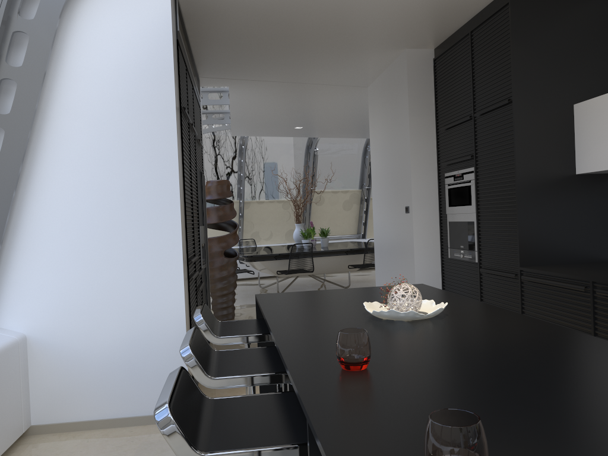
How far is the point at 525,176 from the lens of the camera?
12.6 feet

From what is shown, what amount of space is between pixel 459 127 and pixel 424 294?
2.46 meters

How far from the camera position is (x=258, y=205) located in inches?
462

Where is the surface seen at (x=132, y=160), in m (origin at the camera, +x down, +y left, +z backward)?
(-0.43, 1.10, -3.36)

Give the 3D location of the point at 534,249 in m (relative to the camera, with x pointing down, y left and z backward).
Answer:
(0.16, -1.69, -3.86)

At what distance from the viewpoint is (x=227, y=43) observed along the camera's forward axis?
188 inches

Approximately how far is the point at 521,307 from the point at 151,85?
301cm

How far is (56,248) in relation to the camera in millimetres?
3304

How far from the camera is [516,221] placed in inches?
152

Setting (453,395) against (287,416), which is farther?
(287,416)

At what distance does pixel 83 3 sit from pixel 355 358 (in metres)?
3.00

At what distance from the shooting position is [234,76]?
5880mm

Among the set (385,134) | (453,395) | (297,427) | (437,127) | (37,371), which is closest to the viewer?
(453,395)

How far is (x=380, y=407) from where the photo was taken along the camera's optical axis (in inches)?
45.3

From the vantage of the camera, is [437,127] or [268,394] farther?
[437,127]

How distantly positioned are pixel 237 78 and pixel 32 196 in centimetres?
320

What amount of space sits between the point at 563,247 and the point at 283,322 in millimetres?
2669

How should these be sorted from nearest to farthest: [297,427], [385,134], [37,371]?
1. [297,427]
2. [37,371]
3. [385,134]

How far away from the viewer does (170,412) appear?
1.22 metres

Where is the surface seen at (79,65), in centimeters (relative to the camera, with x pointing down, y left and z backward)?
(-102, 141, -331)

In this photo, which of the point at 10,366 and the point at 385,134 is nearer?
the point at 10,366

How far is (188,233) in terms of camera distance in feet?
12.7

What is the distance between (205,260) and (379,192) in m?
2.30
